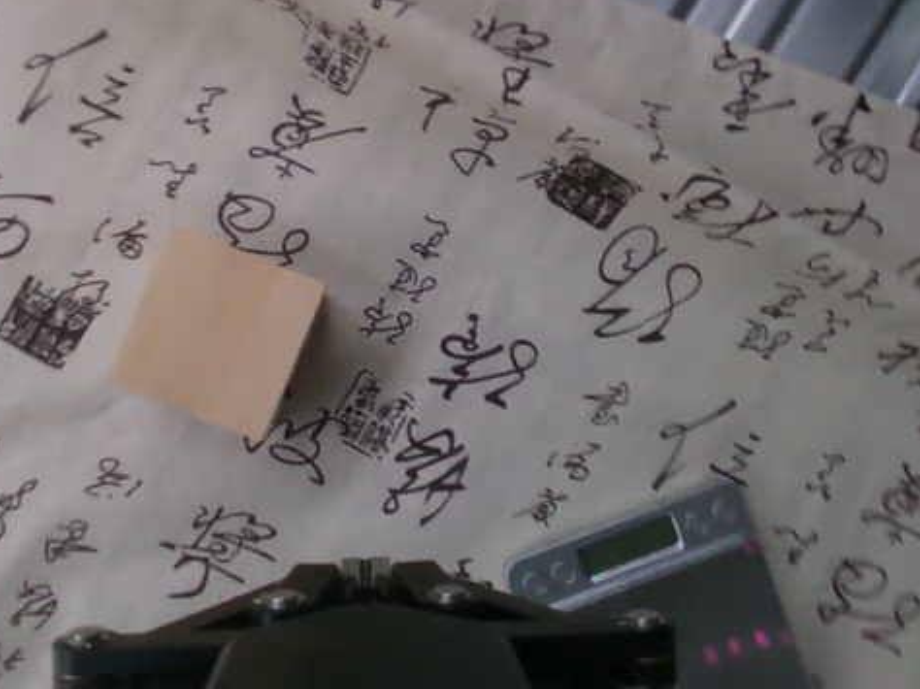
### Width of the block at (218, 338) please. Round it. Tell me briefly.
About 0.06 meters across.

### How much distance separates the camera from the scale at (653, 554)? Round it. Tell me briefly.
Its depth is about 0.35 meters.

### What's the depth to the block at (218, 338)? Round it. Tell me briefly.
The depth is 0.31 meters.

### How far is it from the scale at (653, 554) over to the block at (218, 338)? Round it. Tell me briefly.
Close to 0.19 meters.

